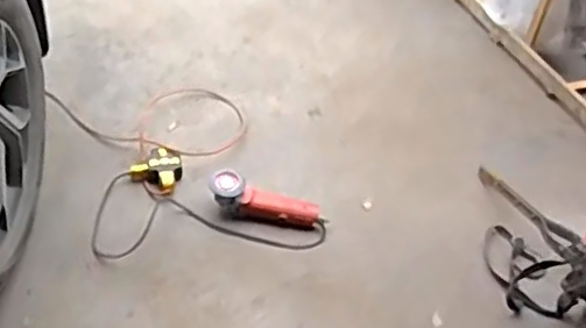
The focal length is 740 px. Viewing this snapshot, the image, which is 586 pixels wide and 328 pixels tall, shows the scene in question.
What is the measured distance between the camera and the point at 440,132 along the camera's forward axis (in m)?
1.995

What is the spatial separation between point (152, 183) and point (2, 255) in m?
0.421

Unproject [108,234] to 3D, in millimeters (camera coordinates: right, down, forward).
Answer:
(-432, 166, 1726)

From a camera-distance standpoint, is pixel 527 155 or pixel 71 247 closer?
pixel 71 247

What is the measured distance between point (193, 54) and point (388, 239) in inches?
31.81

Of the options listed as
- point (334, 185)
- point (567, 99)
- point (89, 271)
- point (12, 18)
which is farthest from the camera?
point (567, 99)

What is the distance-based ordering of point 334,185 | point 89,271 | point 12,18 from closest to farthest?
1. point 12,18
2. point 89,271
3. point 334,185

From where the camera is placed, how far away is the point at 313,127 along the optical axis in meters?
2.067

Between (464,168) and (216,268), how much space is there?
0.708m

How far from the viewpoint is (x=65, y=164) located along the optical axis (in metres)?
1.786

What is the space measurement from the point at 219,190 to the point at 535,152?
2.903 feet

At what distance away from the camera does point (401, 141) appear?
77.81 inches

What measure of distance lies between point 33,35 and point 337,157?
0.844 m

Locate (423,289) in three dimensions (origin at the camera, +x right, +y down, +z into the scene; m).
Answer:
(0.304, 0.292, 1.749)

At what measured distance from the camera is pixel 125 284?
1.653m

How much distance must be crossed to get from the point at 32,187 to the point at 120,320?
0.377 m

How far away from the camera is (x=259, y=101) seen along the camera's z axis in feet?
6.901

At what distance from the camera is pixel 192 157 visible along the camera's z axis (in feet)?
6.379

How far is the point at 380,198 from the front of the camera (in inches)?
74.62

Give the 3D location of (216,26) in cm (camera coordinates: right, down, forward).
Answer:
(-23.8, -42.7, 228.2)

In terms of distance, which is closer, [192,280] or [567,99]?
[192,280]

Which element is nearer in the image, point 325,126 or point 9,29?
point 9,29

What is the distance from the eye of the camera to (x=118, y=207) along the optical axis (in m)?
1.787
